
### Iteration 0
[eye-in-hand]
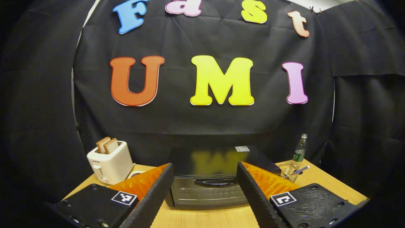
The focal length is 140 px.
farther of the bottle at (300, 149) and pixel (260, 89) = pixel (260, 89)
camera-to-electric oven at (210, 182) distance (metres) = 0.307
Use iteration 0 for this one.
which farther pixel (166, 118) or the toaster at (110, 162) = pixel (166, 118)

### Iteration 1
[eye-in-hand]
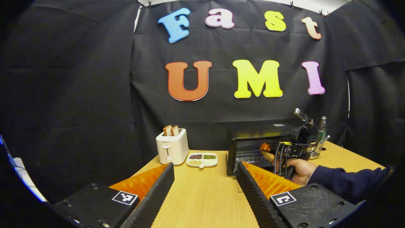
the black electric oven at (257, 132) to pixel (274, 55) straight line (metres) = 0.675
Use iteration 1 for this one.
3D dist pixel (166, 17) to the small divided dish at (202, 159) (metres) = 1.146
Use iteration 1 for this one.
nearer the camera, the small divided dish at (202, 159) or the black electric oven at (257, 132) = black electric oven
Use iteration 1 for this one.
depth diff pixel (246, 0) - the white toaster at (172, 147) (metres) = 0.188
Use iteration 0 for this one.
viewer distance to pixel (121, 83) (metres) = 0.639
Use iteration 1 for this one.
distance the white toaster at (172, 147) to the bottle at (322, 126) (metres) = 0.819
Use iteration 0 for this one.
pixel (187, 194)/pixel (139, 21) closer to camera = pixel (187, 194)
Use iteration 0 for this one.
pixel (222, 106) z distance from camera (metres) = 0.713
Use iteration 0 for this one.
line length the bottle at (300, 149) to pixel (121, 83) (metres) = 0.955
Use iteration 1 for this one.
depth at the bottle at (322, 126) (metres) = 0.592
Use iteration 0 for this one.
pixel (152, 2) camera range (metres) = 0.570
